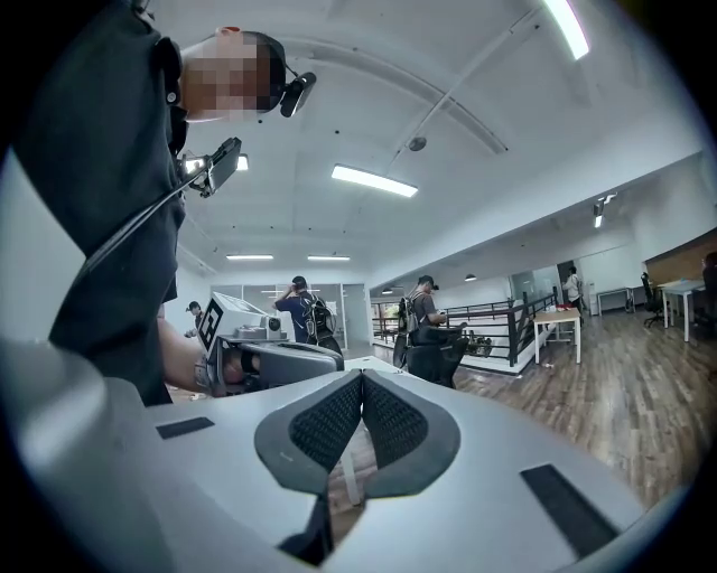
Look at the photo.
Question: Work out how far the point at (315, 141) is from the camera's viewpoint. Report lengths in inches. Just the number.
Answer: 77.0

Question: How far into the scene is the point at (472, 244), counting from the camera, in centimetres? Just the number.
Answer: 244.4

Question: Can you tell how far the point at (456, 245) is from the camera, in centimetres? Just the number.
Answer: 276.9

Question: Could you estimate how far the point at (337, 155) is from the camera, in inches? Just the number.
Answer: 87.6

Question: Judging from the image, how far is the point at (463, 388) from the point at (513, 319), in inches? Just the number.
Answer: 49.6

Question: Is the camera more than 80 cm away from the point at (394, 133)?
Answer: Yes

